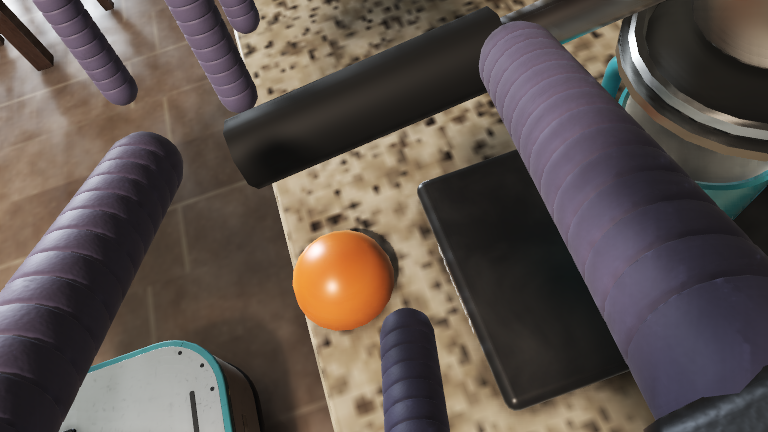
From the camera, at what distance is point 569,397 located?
1.044 feet

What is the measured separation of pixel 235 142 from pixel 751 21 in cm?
18.3

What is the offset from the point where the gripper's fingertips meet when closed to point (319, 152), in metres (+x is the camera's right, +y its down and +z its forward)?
(-0.014, -0.013, 0.033)

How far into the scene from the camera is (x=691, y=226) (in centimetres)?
5.3

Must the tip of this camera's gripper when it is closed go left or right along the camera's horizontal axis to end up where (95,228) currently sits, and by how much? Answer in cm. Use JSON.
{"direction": "left", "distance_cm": 4.4}

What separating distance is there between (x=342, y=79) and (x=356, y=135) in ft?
0.060

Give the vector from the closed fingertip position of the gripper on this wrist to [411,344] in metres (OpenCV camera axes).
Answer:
(0.015, 0.044, 0.009)

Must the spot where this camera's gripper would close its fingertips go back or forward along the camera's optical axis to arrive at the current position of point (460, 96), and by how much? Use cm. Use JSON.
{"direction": "forward", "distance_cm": 3.2}

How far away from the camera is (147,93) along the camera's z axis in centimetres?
181.8

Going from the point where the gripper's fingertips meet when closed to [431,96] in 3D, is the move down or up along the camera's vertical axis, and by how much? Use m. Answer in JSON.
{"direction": "up", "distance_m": 0.031}

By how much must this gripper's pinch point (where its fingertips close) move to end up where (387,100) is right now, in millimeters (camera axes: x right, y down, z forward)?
(8, -29, 27)

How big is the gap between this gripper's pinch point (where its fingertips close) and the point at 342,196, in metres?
0.271

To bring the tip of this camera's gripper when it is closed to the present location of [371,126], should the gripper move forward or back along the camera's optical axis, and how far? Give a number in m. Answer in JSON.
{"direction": "forward", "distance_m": 0.031}

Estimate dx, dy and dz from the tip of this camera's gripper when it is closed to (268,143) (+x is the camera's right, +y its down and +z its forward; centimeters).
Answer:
(-3.0, -1.6, 2.8)

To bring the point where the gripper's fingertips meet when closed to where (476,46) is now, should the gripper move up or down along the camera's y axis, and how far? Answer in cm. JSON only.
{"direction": "up", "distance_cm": 4.5}

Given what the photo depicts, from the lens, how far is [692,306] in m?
0.046

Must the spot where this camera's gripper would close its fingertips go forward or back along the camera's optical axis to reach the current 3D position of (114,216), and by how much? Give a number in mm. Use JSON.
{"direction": "back", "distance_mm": 43}

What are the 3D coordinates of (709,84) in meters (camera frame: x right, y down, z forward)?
(0.135, -0.055, 0.220)

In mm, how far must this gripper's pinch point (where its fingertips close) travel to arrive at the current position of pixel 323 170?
289

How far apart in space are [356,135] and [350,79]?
0.018 meters
